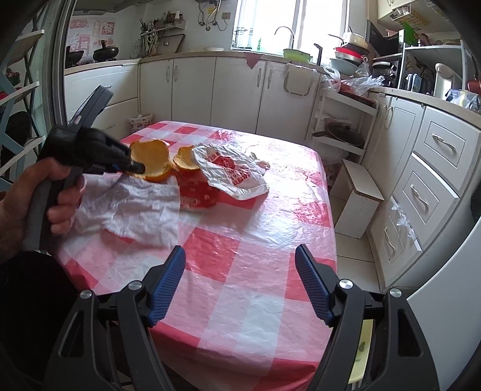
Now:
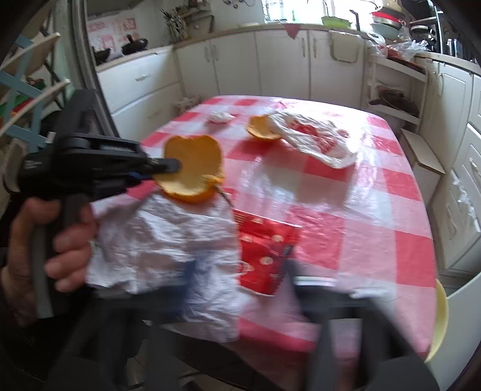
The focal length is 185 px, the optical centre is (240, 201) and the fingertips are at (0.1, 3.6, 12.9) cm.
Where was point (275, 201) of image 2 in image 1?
[182, 224]
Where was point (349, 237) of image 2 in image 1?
[241, 256]
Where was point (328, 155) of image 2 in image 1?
[238, 186]
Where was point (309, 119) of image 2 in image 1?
[230, 152]
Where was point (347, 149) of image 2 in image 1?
[261, 181]
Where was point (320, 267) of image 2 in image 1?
[209, 279]
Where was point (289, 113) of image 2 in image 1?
[213, 145]
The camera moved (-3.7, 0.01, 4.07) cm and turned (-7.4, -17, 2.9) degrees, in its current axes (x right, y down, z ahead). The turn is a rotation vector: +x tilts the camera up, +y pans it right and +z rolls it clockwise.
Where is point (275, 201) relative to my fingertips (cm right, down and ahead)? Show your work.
Same point in image 1: (182, 224)
Lens distortion: too large to triangulate
Depth ≈ 17.8 cm
Right of the camera = (x - centre x) × depth / focal length = (275 - 240) × 17.8 / 185 = 3.4 cm
Down from the camera = (y - centre y) × depth / focal length = (201 - 201) × 17.8 / 185 = 0.0 cm
Offset = (right, down, depth) - fingertips = (3.4, 0.0, 17.8) - (0.1, 3.6, 12.9) = (3.3, -3.6, 4.9) cm
Would closing now pinch that exact spot? no
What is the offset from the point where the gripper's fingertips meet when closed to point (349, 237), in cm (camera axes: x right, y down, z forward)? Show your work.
Same point in image 1: (241, 256)
Lens distortion: too large to triangulate
Depth ≈ 13.6 cm
Right of the camera ≈ 9.3 cm
Down from the camera ≈ 3.1 cm
Offset = (right, down, depth) - fingertips = (9.3, 3.1, 13.6) - (0.1, 3.6, 12.9) = (9.2, -0.5, 0.7) cm
Would closing now pinch that exact spot? no
